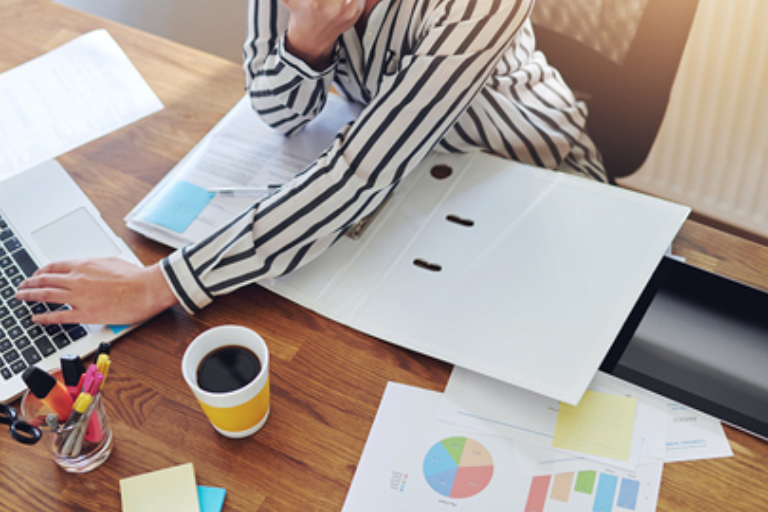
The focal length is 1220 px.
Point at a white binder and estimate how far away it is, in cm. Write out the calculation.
Position in the image: (495, 268)
Endpoints: (264, 283), (658, 260)
Span in the image = sqrt((658 - 264)^2 + (283 - 260)^2) = 395 px
Physical span: about 45.7 cm
Distance = focal length * physical span / span in the image = 1220 * 45.7 / 395 = 141.1 cm
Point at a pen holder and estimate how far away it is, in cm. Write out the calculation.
Position in the image: (73, 435)
Endpoints: (21, 408), (109, 454)
Span in the image = sqrt((109 - 21)^2 + (454 - 408)^2) = 99 px
Physical span: about 10.2 cm
Distance = focal length * physical span / span in the image = 1220 * 10.2 / 99 = 125.7 cm
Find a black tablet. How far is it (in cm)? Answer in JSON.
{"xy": [721, 349], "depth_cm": 133.4}
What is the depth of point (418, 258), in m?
1.43
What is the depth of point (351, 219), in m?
1.45
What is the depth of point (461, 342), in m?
1.34
